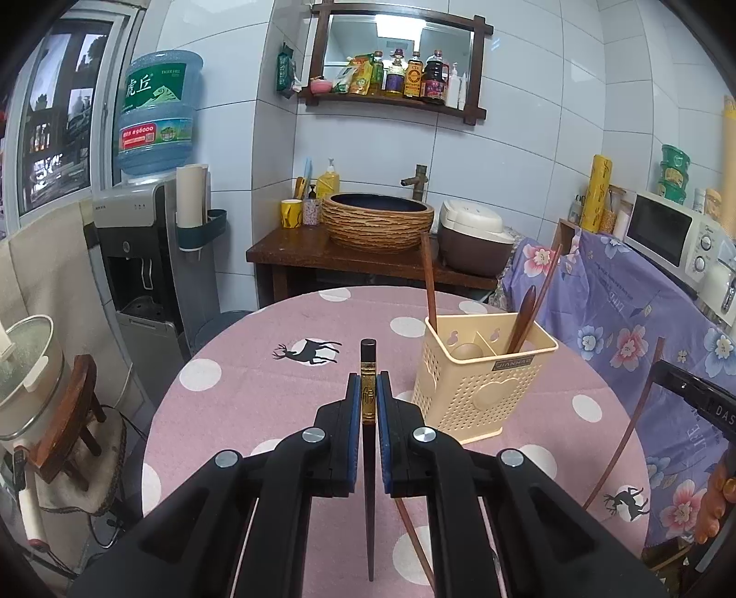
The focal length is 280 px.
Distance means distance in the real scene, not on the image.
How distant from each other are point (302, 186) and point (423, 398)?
1.043 metres

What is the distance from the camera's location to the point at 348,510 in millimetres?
234

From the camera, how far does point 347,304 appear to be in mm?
587

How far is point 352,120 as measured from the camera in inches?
38.83

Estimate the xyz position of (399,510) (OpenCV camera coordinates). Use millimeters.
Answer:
(32, 209, 237)

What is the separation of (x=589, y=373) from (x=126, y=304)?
1329mm

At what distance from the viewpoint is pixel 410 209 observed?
40.59 inches

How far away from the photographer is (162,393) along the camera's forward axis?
0.874 metres

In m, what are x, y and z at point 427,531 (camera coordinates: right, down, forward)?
(0.059, 0.226, 0.216)

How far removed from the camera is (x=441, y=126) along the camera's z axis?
38.44 inches

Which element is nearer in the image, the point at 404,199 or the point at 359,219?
the point at 359,219

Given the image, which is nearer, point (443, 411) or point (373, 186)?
point (443, 411)

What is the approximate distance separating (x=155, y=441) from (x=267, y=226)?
0.849 meters

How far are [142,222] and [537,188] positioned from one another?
59.82 inches

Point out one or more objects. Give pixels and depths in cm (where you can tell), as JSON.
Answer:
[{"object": "small wooden stool", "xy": [74, 410]}, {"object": "purple floral cloth", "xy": [621, 313]}, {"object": "wooden spoon", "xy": [525, 318], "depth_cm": 29.5}, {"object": "gold band", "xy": [369, 395]}, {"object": "pink spotted table", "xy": [258, 396], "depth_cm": 35.3}, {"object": "cream perforated utensil holder", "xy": [479, 391], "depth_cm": 25.5}]

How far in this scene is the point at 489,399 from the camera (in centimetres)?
26.8

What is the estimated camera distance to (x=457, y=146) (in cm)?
101.7

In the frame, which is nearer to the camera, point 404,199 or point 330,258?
point 330,258
